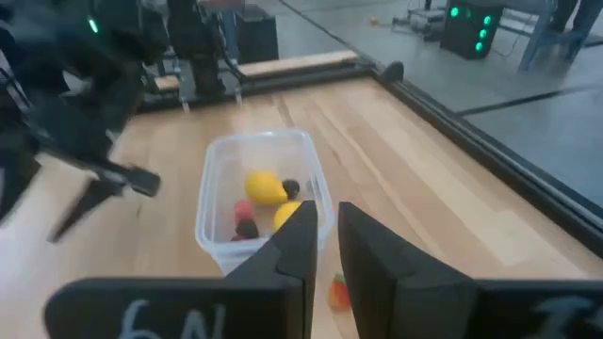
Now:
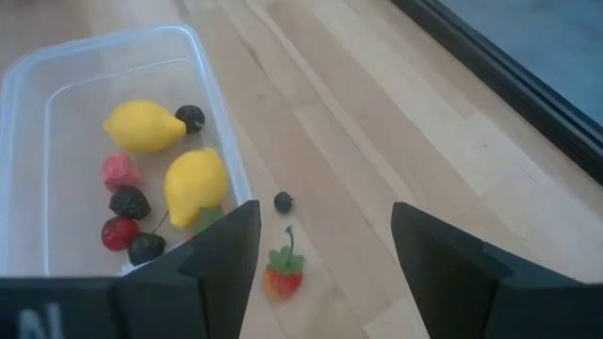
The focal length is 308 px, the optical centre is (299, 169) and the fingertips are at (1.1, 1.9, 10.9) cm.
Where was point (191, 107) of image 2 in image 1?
[293, 180]
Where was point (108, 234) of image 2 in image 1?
[234, 241]
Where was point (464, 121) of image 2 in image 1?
[495, 214]
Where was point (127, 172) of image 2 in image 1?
[249, 210]
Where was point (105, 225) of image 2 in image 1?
[232, 239]
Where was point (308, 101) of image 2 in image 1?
[372, 187]
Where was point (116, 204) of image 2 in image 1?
[240, 227]
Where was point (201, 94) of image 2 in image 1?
[298, 175]
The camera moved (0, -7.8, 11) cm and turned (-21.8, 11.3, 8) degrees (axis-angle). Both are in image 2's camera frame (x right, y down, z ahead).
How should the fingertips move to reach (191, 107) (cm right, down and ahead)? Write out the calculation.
Match in image 1: (293, 180)
Lens distortion: small
Without the rotation = (293, 180) rotated by (21.8, -11.3, -8) degrees = (221, 63)
Disparity in y = 63 - 107 = -44 px
Pixels from centre = 63 - 169 = -106 px
Depth = (focal length × move down - pixels from centre × move ahead) / disparity = (308 × (-7.8) - (-106) × 11) / (-44) = (-2402.4 - (-1166)) / (-44) = -1236.4 / (-44) = 28.1 cm
Right of the camera = (x - centre x) × depth / focal length = (191 - 299) × 28.1 / 308 = -9.9 cm
Down from the camera = (y - centre y) × depth / focal length = (107 - 169) × 28.1 / 308 = -5.7 cm
From the fingertips = (right, down, depth) - fingertips = (-9.9, -5.7, 28.1) - (1.1, 1.9, 10.9) = (-11.0, -7.6, 17.2) cm
If I closed now, would that point be between the fingertips? no
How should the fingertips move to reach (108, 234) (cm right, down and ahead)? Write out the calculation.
Match in image 1: (234, 241)
Lens distortion: small
Without the rotation = (234, 241) rotated by (21.8, -11.3, -8) degrees = (172, 136)
Disparity in y = 136 - 234 = -98 px
Pixels from centre = 136 - 169 = -33 px
Depth = (focal length × move down - pixels from centre × move ahead) / disparity = (308 × (-7.8) - (-33) × 11) / (-98) = (-2402.4 - (-363)) / (-98) = -2039.4 / (-98) = 20.8 cm
Right of the camera ≈ -13.1 cm
Down from the camera ≈ 4.4 cm
From the fingertips = (right, down, depth) - fingertips = (-13.1, 4.4, 20.8) - (1.1, 1.9, 10.9) = (-14.2, 2.5, 9.9) cm
If I closed now, would that point be between the fingertips? no
